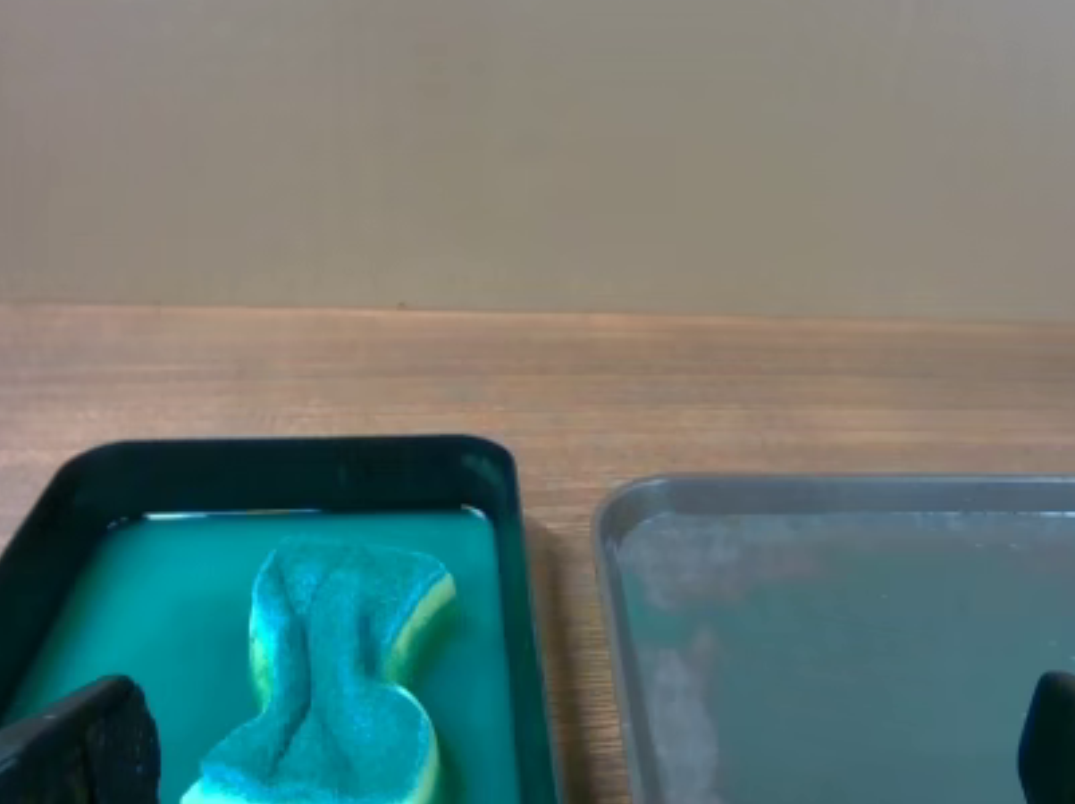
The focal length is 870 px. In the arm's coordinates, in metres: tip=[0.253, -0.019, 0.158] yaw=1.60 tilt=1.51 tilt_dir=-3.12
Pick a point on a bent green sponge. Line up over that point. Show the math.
Bent green sponge: at (317, 786)
Going straight down, the gripper lands: below the image
Error right in the image ~ -0.066 m
Error up in the image ~ 0.095 m
Image right, in the arm's axes = (cos(yaw), sin(yaw)) = (cos(1.60), sin(1.60)) = (-0.029, 1.000)
Image up, in the arm's axes = (-sin(yaw), cos(yaw)) = (-1.000, -0.029)
Move = error right * image right + error up * image up = -0.066 * (-0.029, 1.000) + 0.095 * (-1.000, -0.029) = (-0.093, -0.069) m
New position = tip + move = (0.253, -0.019) + (-0.093, -0.069) = (0.160, -0.088) m
Length of the move = sqrt((-0.093)**2 + (-0.069)**2) = 0.116 m
Lined up already (within 0.02 m)? 0.116 >= 0.02, so no
